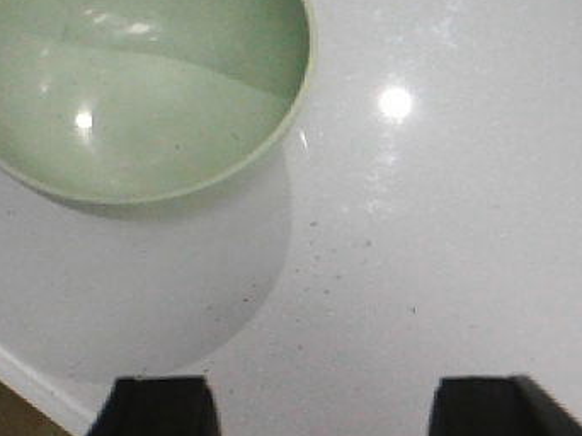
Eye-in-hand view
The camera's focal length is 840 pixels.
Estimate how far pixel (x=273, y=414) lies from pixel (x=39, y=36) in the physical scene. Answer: approx. 17.5 cm
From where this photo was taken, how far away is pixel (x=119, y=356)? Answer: approx. 32.0 cm
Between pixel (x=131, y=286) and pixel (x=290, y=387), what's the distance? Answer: approx. 7.4 cm
